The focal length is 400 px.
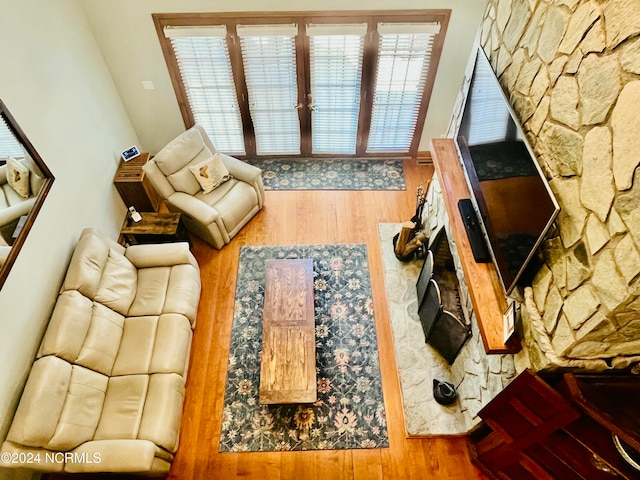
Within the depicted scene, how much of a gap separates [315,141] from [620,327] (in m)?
3.76

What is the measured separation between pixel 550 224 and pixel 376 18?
2742 millimetres

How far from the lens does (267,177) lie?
4.89 metres

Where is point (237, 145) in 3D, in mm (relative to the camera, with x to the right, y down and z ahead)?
(-1009, -1156, 4883)

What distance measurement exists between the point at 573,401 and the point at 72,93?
423cm

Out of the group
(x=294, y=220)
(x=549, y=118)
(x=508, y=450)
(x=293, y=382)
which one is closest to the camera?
(x=549, y=118)

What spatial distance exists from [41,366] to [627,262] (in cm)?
335

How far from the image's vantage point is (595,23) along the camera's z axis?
1.75 metres

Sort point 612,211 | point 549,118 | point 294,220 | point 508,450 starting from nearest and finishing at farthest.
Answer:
1. point 612,211
2. point 549,118
3. point 508,450
4. point 294,220

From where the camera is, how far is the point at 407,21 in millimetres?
3736

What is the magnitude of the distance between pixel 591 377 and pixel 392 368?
1678mm

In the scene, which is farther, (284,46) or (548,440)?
(284,46)

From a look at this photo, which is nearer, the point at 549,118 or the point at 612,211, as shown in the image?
the point at 612,211

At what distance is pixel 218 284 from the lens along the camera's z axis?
3975 mm

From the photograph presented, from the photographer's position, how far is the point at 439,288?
321 cm

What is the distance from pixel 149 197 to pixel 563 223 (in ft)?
12.4

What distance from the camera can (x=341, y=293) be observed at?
3.90 metres

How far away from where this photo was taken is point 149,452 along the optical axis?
2607mm

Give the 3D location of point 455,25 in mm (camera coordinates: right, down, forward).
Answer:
(1281, -2028, 3775)

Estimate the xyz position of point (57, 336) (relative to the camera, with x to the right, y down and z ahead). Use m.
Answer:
(-1.83, 0.67, 2.79)

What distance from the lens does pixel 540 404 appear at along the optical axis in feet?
6.97

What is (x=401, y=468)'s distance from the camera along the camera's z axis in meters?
2.98

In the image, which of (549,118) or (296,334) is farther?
(296,334)
